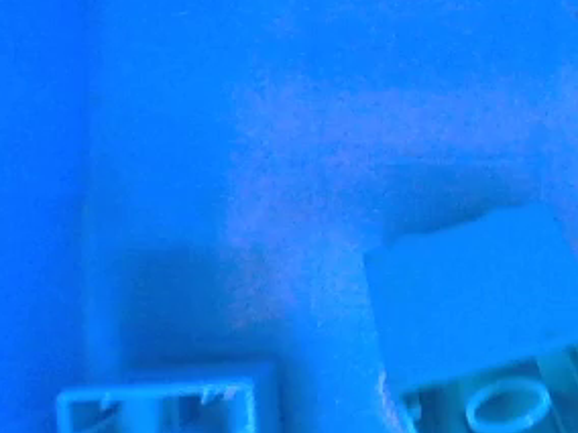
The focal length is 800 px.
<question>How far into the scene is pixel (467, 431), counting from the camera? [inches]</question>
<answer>Pixel (467, 431) sits 4.9 in from the camera.</answer>
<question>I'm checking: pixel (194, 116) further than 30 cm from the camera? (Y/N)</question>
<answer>N</answer>
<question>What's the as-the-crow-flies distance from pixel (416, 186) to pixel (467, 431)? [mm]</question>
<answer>Taking depth into account, pixel (416, 186) and pixel (467, 431) are 44 mm apart.</answer>
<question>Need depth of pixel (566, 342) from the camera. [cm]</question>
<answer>From the lens, pixel (566, 342) is about 10.9 cm away.</answer>
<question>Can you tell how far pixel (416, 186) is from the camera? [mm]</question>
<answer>The camera sees pixel (416, 186) at a depth of 141 mm.</answer>
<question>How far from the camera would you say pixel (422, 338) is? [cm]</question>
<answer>Along the camera's viewing axis, pixel (422, 338) is 11.4 cm out.</answer>
